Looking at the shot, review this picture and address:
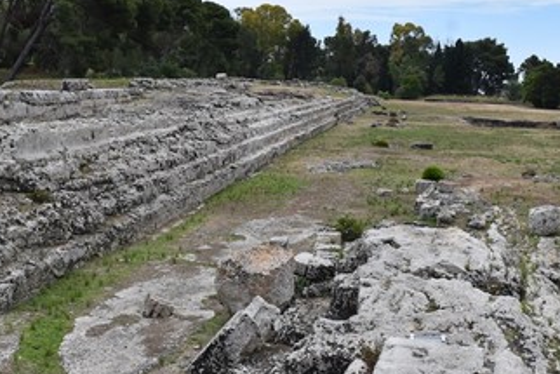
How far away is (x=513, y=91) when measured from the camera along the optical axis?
71505mm

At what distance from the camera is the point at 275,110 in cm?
2946

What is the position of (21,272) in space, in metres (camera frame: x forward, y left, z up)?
(9.07, 3.10, -1.02)

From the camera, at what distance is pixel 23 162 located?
442 inches

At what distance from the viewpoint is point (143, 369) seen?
7312 mm

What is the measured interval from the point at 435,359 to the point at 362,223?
6861 mm

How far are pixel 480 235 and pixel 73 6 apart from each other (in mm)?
34977

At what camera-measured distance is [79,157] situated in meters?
12.7

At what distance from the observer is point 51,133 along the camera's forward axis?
515 inches

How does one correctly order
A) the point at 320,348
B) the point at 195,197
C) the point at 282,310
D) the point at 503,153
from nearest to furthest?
the point at 320,348, the point at 282,310, the point at 195,197, the point at 503,153

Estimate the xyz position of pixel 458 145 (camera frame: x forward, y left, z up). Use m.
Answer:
(28.88, -6.76, 1.59)

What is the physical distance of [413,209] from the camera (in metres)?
15.0

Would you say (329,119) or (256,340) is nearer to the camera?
(256,340)

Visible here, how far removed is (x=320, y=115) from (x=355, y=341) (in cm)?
2870

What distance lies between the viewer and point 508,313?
25.2 feet

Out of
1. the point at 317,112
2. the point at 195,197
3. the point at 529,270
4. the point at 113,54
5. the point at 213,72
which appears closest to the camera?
the point at 529,270

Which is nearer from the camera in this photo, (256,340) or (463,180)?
(256,340)

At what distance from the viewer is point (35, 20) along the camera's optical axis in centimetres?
4887

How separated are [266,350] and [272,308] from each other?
1.74ft

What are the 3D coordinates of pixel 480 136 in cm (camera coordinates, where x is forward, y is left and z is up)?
(3319, -875, 220)

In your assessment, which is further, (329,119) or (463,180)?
(329,119)

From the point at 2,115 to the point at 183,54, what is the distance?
4802cm

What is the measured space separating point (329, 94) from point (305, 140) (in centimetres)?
2141
